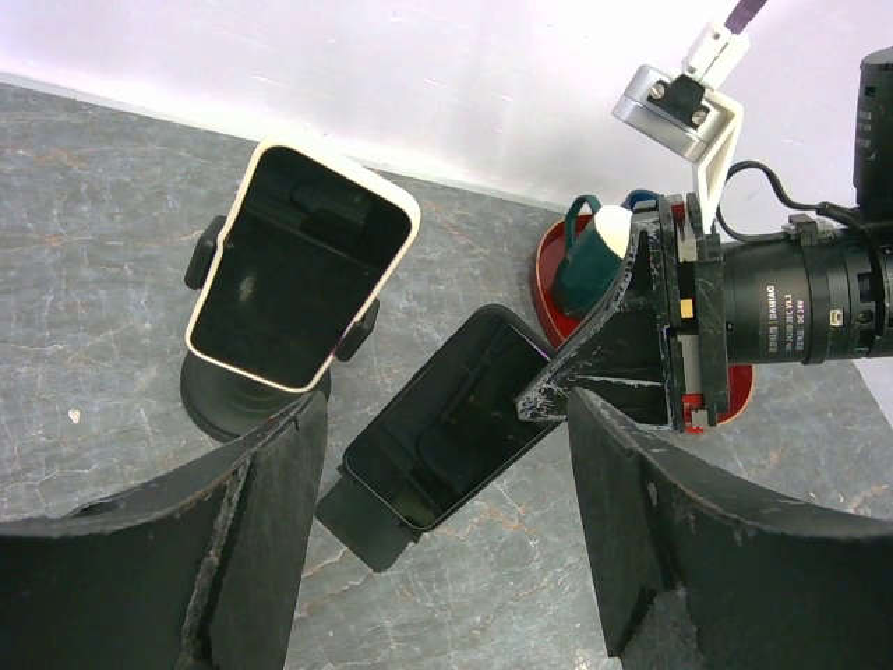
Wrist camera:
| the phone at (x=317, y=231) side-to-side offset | 6 centimeters left |
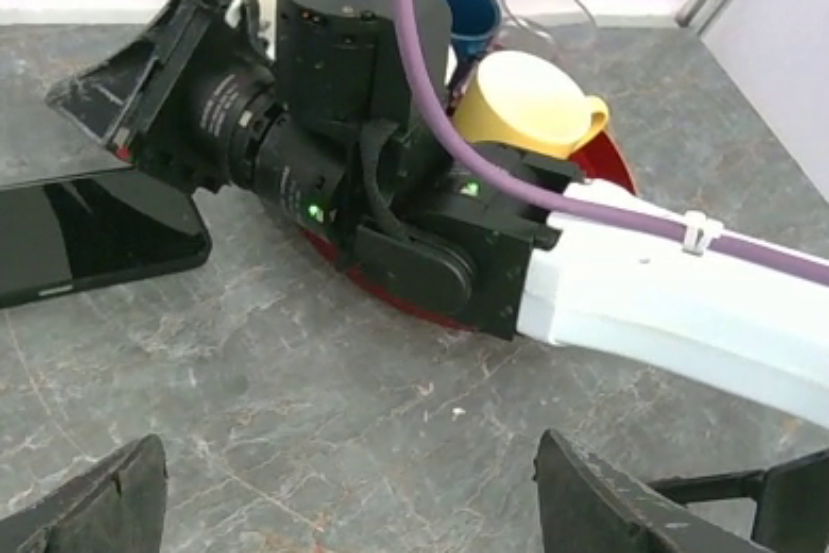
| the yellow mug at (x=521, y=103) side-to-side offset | 10 centimeters right |
